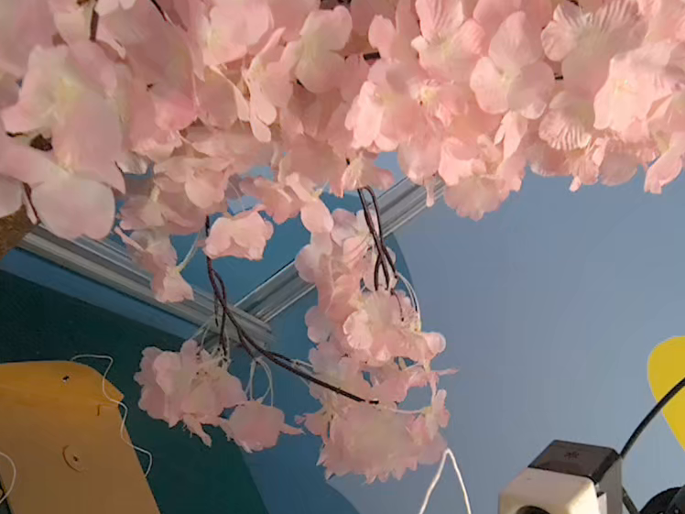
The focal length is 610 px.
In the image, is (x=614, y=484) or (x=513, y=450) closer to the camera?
(x=614, y=484)

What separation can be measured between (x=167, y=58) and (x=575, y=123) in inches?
7.38

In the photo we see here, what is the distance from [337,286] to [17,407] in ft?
0.94

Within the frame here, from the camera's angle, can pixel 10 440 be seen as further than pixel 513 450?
No

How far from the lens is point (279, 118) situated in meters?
0.33

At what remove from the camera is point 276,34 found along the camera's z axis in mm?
285

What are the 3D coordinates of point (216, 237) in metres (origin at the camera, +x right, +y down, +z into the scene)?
(-0.073, -0.006, 0.374)

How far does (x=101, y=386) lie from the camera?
0.59 meters

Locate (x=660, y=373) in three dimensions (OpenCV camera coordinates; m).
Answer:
(0.385, 0.133, 0.718)

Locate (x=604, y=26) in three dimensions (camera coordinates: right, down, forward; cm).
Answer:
(11.2, -8.7, 28.7)

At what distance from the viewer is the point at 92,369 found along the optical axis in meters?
0.58

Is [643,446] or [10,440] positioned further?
[643,446]

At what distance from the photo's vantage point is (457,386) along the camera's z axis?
2.617 feet

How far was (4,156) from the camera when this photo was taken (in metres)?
0.19

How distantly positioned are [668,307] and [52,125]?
0.73 metres

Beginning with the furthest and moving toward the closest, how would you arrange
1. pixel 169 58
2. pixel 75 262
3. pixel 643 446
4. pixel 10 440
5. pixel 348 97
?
1. pixel 643 446
2. pixel 75 262
3. pixel 10 440
4. pixel 348 97
5. pixel 169 58

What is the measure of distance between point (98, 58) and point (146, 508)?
1.559 ft

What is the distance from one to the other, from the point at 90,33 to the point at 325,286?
0.808ft

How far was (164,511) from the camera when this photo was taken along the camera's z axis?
579mm

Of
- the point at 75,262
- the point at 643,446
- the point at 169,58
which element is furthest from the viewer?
the point at 643,446

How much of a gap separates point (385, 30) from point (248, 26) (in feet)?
0.20

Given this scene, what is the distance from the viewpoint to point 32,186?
0.644 feet

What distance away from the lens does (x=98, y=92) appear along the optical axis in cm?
19.5
